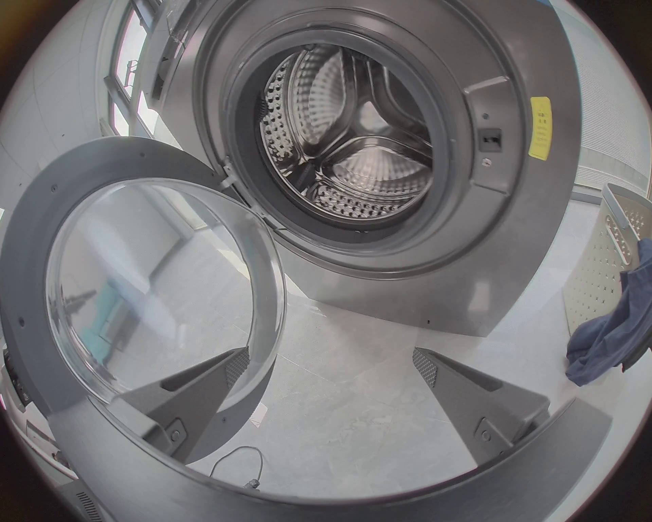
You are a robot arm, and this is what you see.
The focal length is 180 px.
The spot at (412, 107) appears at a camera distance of 27.6 cm.
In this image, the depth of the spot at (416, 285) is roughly 30.1 cm.
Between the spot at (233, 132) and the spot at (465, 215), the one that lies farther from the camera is the spot at (233, 132).
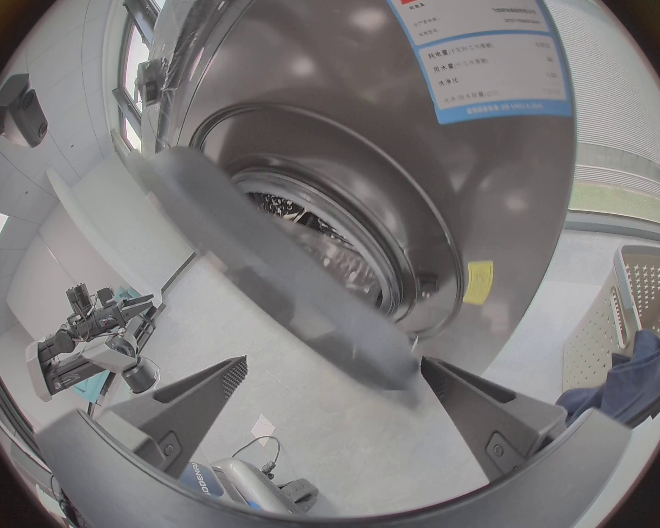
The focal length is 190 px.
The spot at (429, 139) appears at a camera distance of 7.4 cm.
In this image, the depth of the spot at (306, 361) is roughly 69.0 cm.
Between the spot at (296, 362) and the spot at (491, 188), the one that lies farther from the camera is the spot at (296, 362).
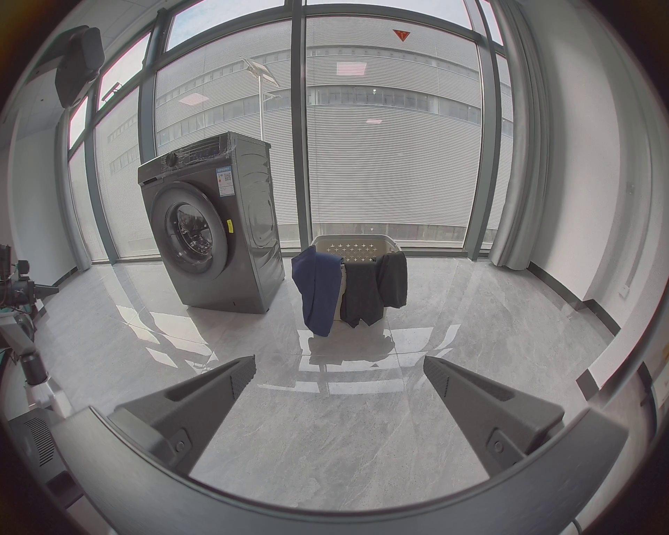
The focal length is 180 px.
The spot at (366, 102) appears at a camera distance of 100.8 cm.
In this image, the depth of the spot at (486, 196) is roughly 114.9 cm.
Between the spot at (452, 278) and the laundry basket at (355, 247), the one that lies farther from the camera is the spot at (452, 278).
